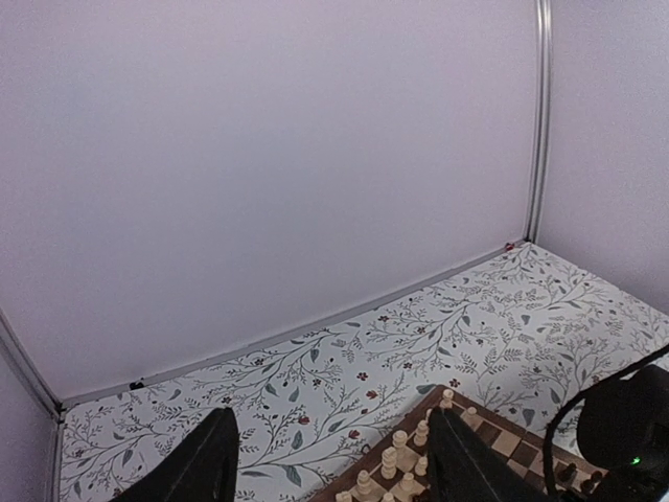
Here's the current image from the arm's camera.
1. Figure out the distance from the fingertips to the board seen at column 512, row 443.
0.393 meters.
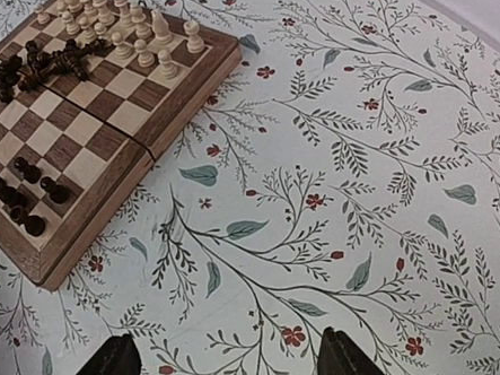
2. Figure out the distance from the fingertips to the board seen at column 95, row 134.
0.268 meters.
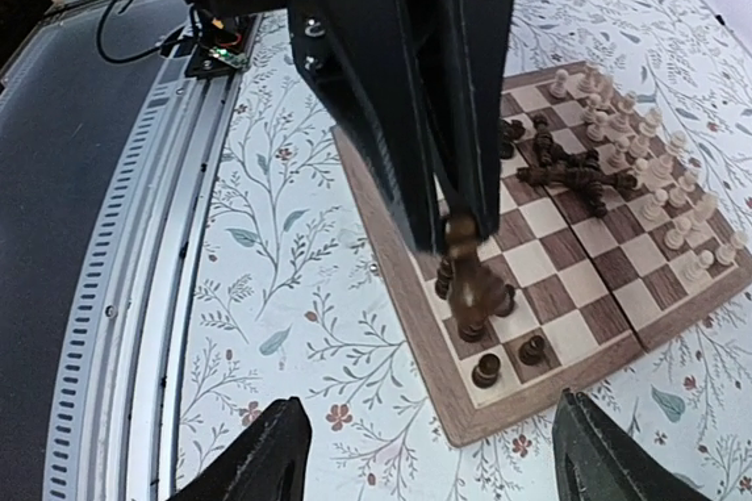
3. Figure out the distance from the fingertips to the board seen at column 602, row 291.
0.241 meters.
